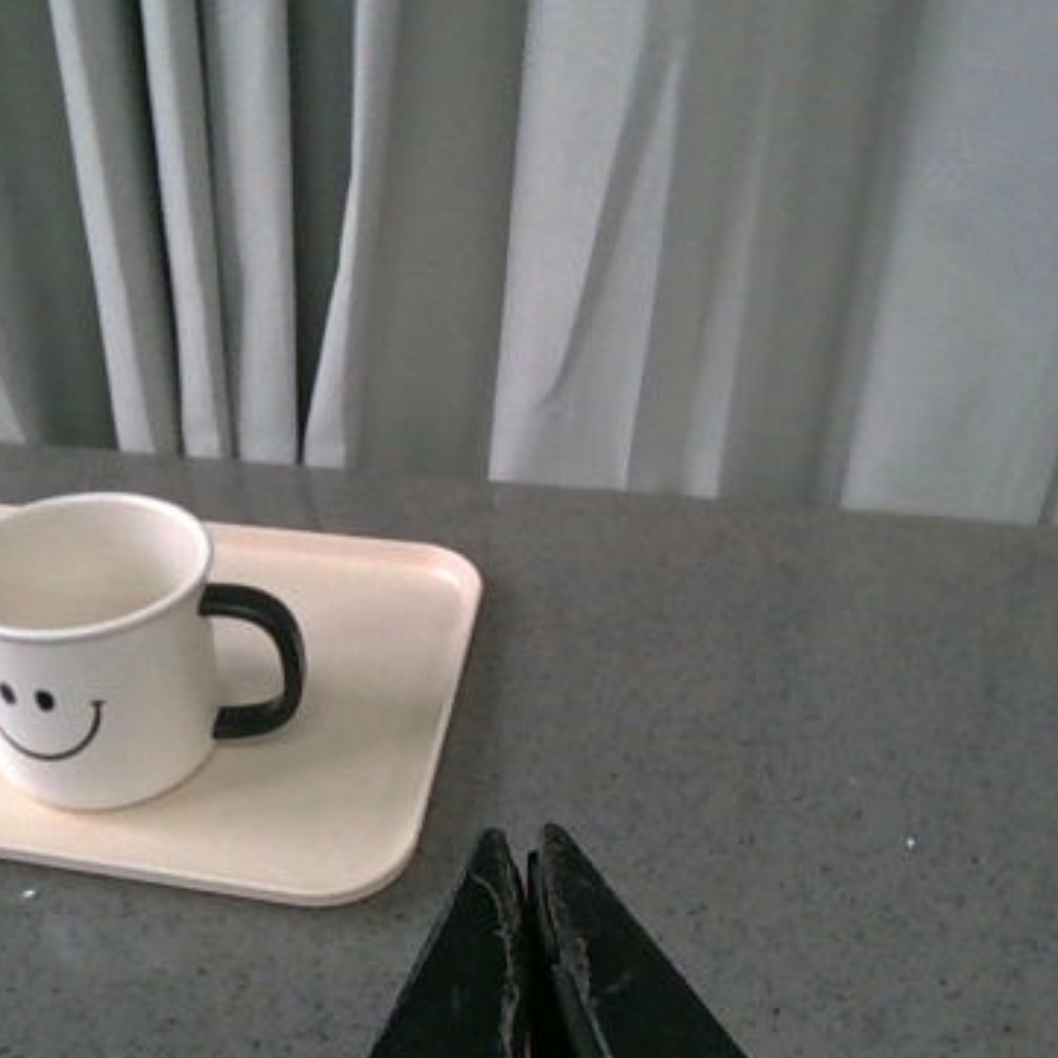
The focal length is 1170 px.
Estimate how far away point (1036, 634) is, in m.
0.532
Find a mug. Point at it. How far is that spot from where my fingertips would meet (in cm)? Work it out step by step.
Where the fingertips would meet: pixel (520, 862), depth ≈ 10.0 cm
Mug: pixel (80, 599), depth ≈ 46.5 cm
Ahead = object depth - fingertip depth = 46.5 - 10.0 = 36.5 cm
Right of the fingertips ≈ -14.7 cm
Down from the fingertips ≈ -2.3 cm
Total distance = √(ahead² + right² + down²) = √(36.5² + (-14.7)² + (-2.3)²) = 39.4 cm
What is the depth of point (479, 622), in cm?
54.2
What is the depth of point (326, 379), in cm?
64.3
